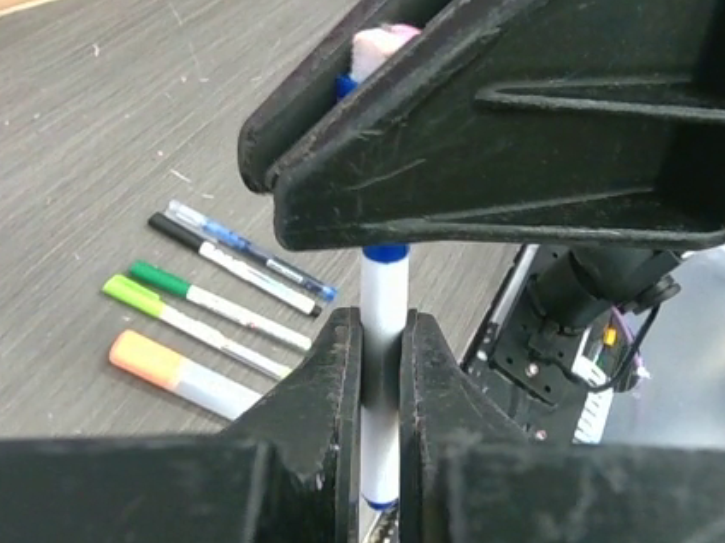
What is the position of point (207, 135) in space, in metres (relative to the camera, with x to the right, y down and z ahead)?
(-0.128, -0.113, 0.557)

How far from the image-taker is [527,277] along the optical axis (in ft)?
1.991

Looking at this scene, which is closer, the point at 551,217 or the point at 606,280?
the point at 551,217

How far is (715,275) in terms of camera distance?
2.429 ft

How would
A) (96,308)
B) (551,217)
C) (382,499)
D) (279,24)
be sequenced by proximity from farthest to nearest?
(279,24) > (96,308) > (382,499) > (551,217)

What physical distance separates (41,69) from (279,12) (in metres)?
0.247

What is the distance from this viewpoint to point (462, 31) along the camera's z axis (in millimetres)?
92

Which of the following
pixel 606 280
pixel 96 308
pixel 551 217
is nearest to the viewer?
pixel 551 217

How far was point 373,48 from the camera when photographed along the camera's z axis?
0.338ft

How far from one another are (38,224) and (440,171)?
1.394ft

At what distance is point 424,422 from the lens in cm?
8.5

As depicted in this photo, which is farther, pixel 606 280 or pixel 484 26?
pixel 606 280

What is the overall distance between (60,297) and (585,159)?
1.324 feet

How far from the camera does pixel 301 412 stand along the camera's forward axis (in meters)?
0.089

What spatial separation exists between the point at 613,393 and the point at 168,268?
39.2 centimetres

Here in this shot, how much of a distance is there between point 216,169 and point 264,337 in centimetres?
15.0

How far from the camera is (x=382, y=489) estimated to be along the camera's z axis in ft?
0.464

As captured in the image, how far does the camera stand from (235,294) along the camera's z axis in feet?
1.614

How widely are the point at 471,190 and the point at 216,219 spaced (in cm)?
43.0

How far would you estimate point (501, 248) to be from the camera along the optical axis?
2.067 feet

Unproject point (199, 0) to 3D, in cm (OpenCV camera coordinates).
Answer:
(-15.6, -25.9, 63.4)

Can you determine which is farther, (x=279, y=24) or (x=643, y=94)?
(x=279, y=24)

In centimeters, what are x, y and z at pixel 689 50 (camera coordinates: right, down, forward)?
(5.6, -3.8, 11.0)
